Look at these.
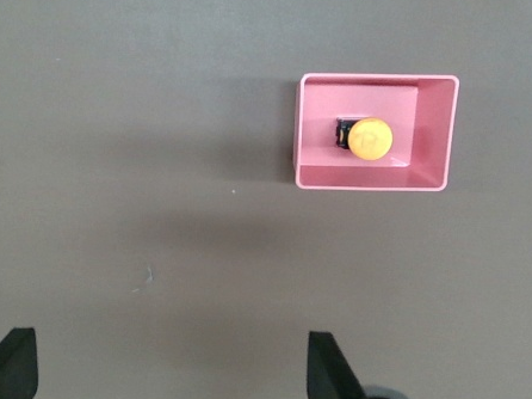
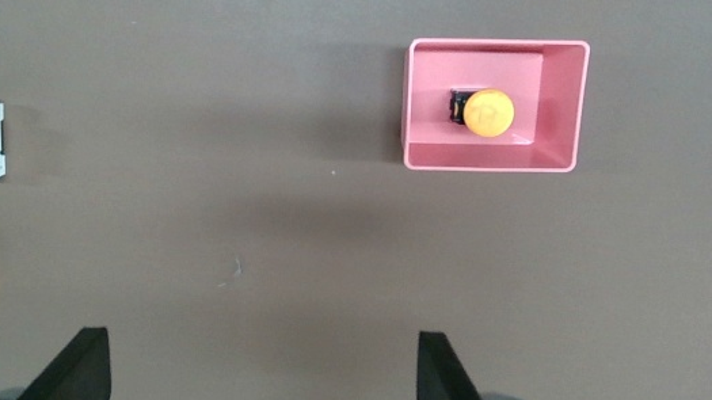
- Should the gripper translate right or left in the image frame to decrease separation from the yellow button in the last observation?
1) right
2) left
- 1) right
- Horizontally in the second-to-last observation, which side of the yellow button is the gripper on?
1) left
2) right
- 1) left
